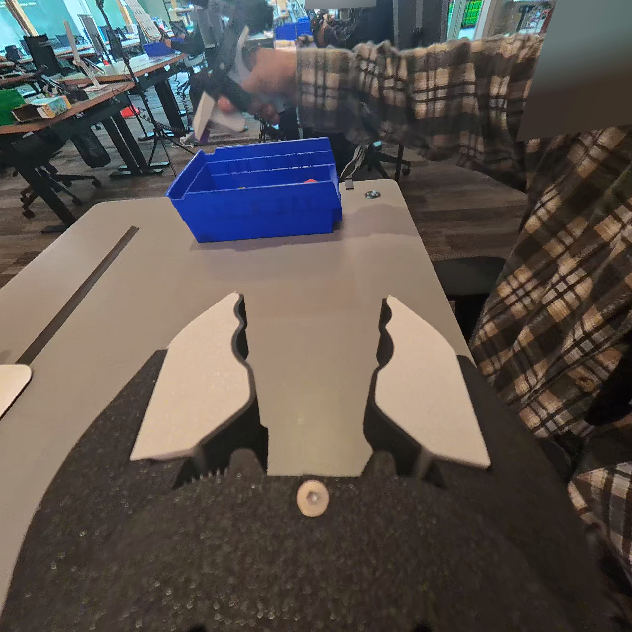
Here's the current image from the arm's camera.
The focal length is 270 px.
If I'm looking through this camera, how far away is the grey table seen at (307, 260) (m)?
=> 0.458 m
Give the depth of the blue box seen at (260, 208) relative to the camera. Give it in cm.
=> 45.8 cm
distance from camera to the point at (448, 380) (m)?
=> 0.080 m
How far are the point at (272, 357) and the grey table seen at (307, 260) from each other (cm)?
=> 19.8 cm
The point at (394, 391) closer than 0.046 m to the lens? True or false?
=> false
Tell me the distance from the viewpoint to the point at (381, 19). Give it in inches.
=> 49.9 in
